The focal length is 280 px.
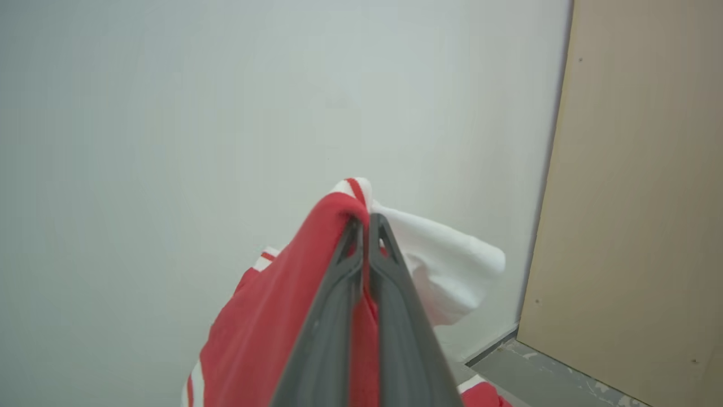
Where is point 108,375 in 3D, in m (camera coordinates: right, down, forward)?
(-0.373, 0.238, 0.372)

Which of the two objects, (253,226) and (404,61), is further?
(404,61)

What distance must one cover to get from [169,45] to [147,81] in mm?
61

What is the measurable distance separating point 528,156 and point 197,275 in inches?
43.68

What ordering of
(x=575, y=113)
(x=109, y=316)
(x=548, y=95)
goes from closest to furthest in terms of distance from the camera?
1. (x=109, y=316)
2. (x=575, y=113)
3. (x=548, y=95)

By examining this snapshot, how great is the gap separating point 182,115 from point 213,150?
2.46 inches

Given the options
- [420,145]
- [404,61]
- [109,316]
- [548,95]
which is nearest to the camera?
[109,316]

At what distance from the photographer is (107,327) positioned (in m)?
0.37

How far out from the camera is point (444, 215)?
77.2 centimetres

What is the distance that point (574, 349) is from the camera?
1006 millimetres

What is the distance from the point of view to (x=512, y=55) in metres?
0.84

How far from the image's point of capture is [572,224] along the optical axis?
96.5 cm

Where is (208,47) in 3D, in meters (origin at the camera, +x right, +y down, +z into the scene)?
(-0.230, -0.248, 0.395)

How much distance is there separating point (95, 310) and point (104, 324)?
0.02 m

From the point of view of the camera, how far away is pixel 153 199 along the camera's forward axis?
0.38 meters

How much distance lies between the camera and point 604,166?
86.6cm

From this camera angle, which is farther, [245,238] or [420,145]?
[420,145]

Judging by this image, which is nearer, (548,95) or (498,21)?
(498,21)

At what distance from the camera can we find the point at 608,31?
80.6 centimetres

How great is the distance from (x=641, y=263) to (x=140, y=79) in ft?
4.30

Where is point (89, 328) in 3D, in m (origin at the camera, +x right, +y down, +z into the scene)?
(-0.379, 0.160, 0.354)

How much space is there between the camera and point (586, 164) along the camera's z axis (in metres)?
0.91

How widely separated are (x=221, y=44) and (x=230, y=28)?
0.098ft
